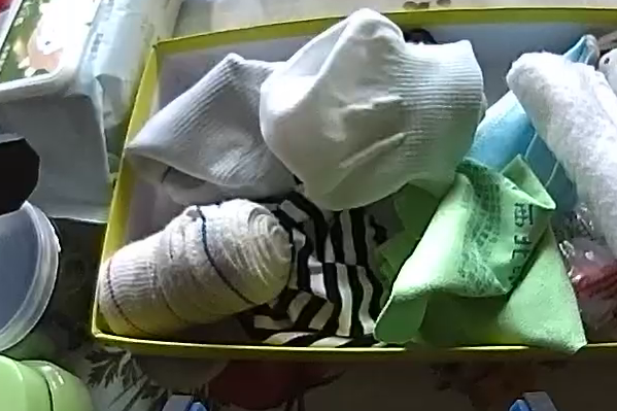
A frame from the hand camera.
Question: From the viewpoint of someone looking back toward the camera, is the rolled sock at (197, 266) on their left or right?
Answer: right

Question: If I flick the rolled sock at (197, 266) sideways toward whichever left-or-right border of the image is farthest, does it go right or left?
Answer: right

